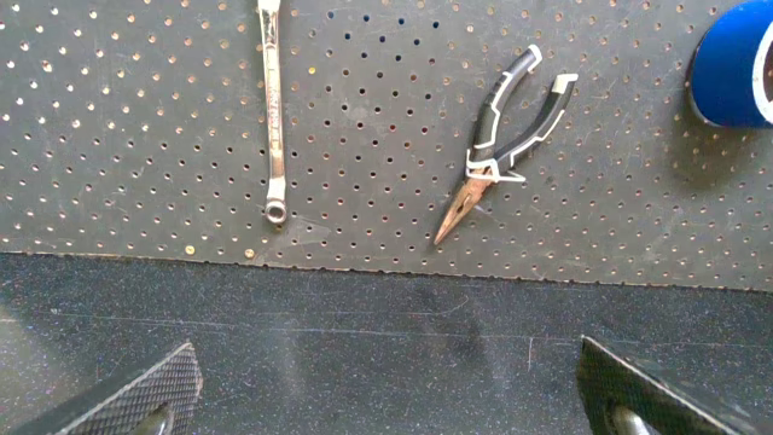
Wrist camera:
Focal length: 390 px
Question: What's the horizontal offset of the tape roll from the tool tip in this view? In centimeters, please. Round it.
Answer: Right by 24 cm

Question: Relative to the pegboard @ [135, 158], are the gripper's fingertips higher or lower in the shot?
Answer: Lower

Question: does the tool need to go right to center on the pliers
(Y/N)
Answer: Y

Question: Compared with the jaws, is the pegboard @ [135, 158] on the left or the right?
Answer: Left

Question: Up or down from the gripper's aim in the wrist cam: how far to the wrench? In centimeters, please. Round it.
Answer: Up by 5 cm

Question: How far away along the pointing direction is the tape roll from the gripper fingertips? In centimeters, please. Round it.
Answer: Approximately 25 cm

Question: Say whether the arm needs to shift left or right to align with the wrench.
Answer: Left

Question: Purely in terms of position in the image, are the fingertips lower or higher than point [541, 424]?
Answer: Higher

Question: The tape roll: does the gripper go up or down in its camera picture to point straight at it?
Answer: Up

